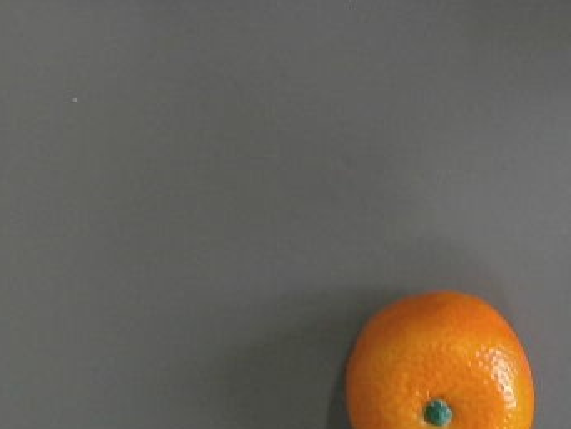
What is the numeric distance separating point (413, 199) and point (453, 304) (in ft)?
0.178

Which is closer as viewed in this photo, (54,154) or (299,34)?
(299,34)

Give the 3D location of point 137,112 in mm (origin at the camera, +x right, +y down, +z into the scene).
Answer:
(-66, -45, 345)

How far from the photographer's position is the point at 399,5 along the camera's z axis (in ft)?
1.060

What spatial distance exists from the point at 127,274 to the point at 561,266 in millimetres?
187

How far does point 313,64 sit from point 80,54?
4.14 inches

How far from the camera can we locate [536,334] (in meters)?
0.322

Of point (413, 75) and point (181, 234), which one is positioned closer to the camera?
point (413, 75)

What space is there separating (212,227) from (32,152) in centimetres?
8.9

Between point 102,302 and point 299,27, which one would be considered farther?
point 102,302

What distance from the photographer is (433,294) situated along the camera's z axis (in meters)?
0.303

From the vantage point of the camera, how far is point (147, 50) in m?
0.343

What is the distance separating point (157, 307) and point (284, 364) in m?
0.061

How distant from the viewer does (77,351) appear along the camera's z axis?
0.356 meters

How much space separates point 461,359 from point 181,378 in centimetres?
13.1

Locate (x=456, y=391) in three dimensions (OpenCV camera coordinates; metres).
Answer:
(0.060, 0.062, 0.275)

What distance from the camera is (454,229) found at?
32.5 centimetres

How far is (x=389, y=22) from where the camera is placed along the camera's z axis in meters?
0.324

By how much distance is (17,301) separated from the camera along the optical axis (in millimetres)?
359

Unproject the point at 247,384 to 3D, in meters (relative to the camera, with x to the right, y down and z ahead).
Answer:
(-0.016, 0.073, 0.344)

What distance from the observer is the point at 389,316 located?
0.297m
